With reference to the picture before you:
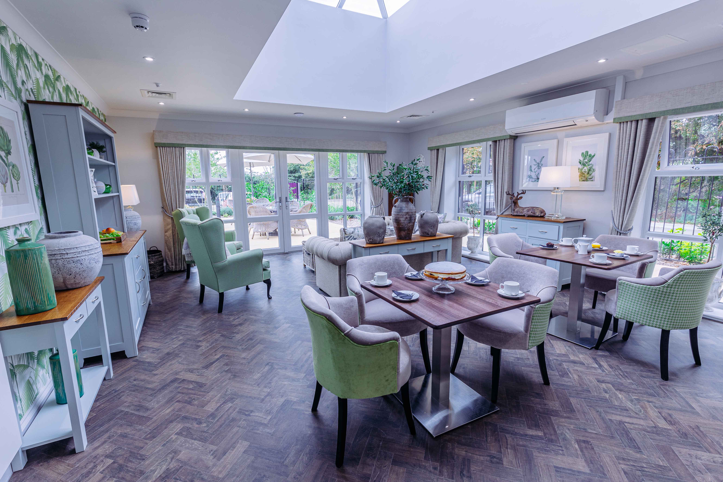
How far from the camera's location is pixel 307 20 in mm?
4637

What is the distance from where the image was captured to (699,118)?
3711 mm

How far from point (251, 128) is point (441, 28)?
3820mm

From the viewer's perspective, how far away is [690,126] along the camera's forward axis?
3.78 m

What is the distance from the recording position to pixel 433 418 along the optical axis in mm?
2049

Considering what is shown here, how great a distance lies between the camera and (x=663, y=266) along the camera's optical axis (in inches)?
162

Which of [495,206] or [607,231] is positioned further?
[495,206]

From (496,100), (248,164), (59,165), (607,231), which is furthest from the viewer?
(248,164)

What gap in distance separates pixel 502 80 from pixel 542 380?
3.41 meters

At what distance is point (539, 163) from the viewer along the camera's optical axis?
520 centimetres

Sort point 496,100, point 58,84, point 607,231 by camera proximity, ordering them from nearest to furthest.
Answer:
point 58,84 → point 607,231 → point 496,100

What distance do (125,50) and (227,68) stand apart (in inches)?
35.6

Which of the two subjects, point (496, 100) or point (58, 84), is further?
point (496, 100)

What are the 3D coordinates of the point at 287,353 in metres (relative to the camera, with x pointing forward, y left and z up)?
(2.92, 0.65, -0.98)

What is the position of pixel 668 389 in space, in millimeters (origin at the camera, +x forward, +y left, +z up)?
(2338, -2142, -1037)

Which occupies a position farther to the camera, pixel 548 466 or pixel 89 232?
pixel 89 232

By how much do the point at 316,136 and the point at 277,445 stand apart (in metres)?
6.08

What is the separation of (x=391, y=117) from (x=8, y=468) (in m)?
6.36

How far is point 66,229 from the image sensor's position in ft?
8.43

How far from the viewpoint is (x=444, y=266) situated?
2.31 meters

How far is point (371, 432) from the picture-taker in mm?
1985

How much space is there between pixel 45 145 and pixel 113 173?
1.51 m

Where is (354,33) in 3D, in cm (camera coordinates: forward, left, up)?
(496, 10, 308)
